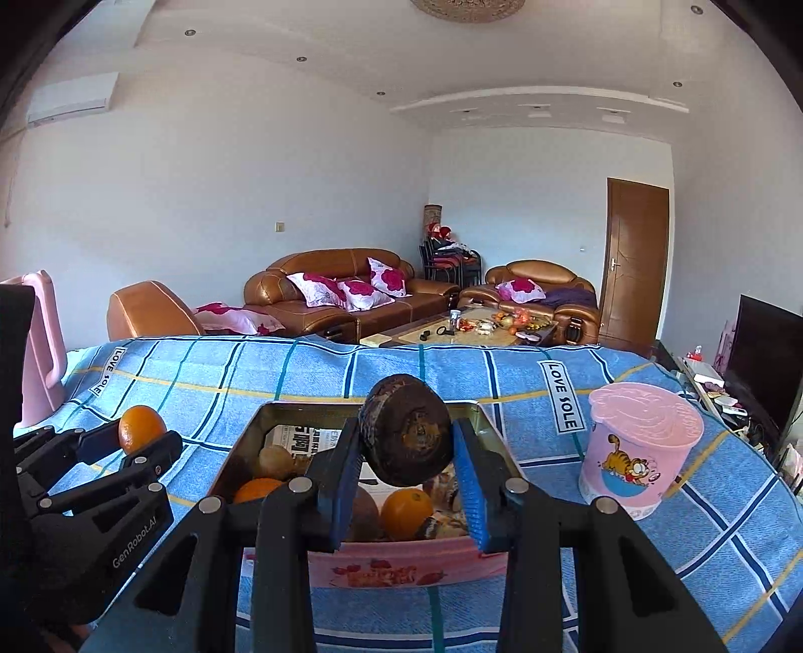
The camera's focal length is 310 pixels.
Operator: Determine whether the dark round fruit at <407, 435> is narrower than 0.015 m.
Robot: No.
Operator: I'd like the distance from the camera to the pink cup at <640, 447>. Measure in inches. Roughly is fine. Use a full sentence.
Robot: From where the picture was taken, the pink cup at <640, 447> is about 6 in away.
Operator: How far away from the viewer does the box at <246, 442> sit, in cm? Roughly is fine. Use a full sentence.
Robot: Looking through the camera, the box at <246, 442> is about 21 cm away.
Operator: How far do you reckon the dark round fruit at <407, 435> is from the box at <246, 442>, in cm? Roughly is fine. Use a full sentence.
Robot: The estimated distance from the box at <246, 442> to the dark round fruit at <407, 435> is 17 cm.
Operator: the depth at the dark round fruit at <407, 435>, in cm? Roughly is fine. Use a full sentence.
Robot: In camera coordinates, the dark round fruit at <407, 435> has a depth of 11 cm.
